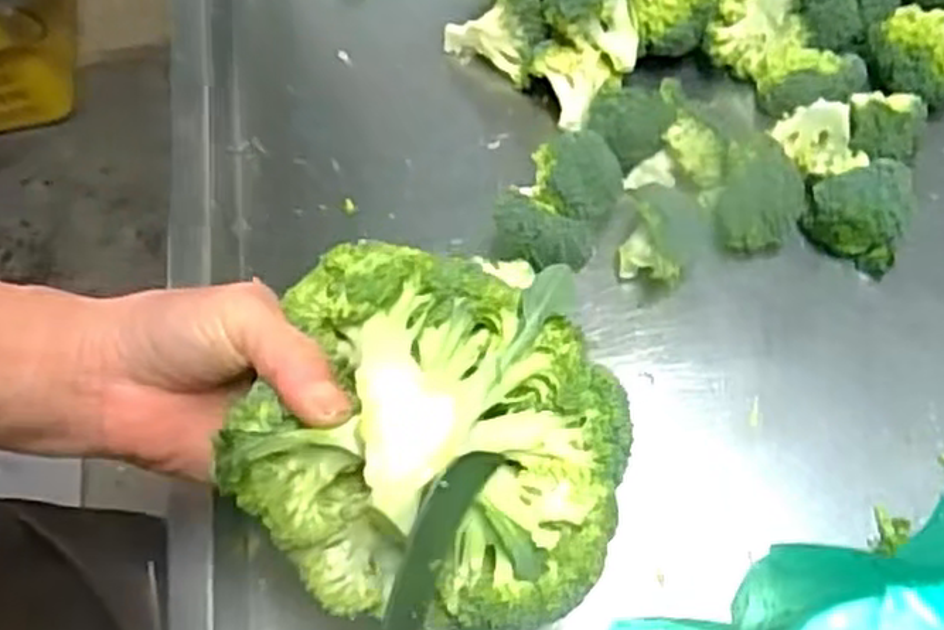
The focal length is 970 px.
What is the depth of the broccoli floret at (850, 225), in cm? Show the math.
Opposite edges: (875, 160), (875, 278)
Real size ≈ 6.4 cm
Apparent size = 278 - 160 = 118 px
Depth = focal length * real size / apparent size = 970 * 6.4 / 118 = 52.6 cm
